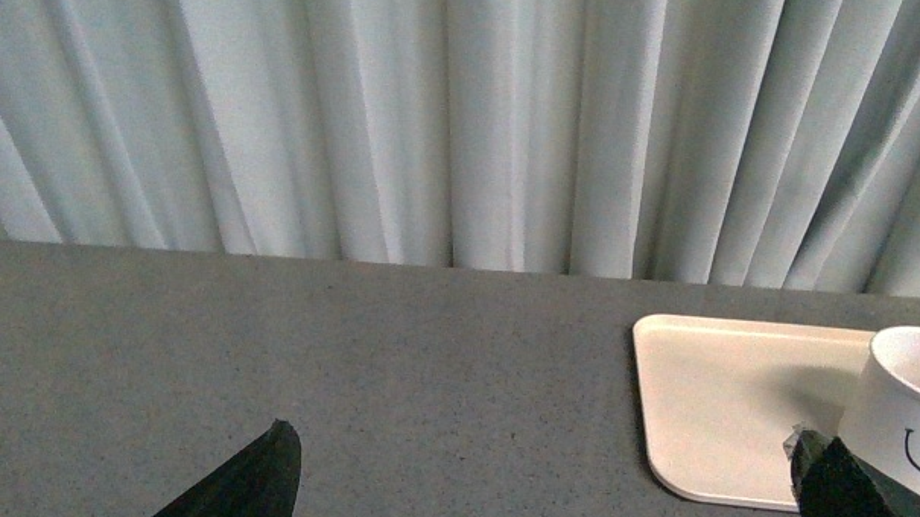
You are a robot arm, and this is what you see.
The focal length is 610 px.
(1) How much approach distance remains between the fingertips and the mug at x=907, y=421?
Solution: Approx. 19.6 cm.
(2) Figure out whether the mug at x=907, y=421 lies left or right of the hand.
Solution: Right.
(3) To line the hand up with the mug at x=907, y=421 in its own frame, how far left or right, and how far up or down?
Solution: Right by 23.8 cm, then down by 15.9 cm.
